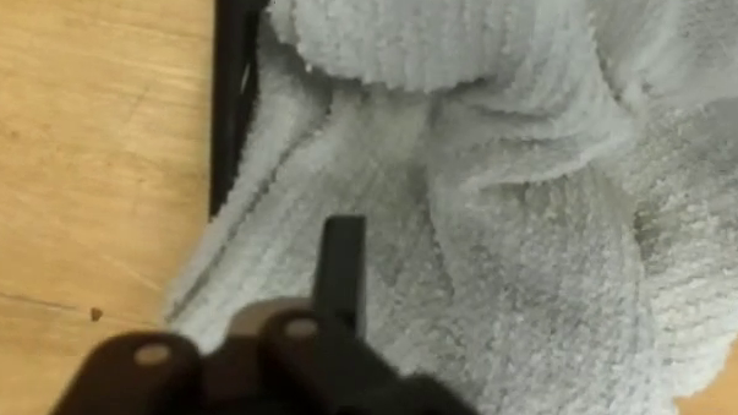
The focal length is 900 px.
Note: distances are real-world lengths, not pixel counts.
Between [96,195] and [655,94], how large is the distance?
236 mm

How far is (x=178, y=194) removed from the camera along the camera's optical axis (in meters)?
0.357

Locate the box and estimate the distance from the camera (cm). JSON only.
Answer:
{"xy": [233, 44], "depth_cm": 19.9}

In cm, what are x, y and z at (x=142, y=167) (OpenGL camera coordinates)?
(-8.8, 1.6, -35.1)

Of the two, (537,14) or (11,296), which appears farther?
(11,296)

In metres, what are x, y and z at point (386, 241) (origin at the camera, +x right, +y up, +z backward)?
(0.004, -0.007, -0.190)

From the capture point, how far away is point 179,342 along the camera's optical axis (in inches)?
4.60

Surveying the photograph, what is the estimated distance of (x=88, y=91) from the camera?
0.338 m

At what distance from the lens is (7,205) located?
356mm

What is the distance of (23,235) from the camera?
362 millimetres

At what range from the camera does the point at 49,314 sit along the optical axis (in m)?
0.376

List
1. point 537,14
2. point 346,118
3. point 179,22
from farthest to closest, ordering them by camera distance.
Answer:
point 179,22
point 346,118
point 537,14

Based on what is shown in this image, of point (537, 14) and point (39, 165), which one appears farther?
point (39, 165)

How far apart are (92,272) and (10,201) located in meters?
0.042

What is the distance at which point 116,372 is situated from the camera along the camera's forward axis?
11.1cm

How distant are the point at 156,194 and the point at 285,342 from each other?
25.0 centimetres

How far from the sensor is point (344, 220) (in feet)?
0.510

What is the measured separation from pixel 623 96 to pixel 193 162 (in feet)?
0.665
